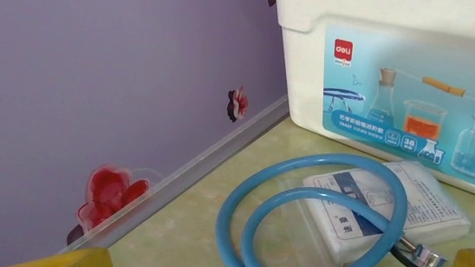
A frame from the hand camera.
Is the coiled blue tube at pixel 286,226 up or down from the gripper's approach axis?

Down.

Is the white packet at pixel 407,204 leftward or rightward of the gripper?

Right.

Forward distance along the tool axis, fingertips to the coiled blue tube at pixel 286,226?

10.9 cm.

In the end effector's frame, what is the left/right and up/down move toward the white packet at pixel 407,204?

Right by 7.9 cm; down by 6.8 cm.

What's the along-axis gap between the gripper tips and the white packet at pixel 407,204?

9.9 cm.

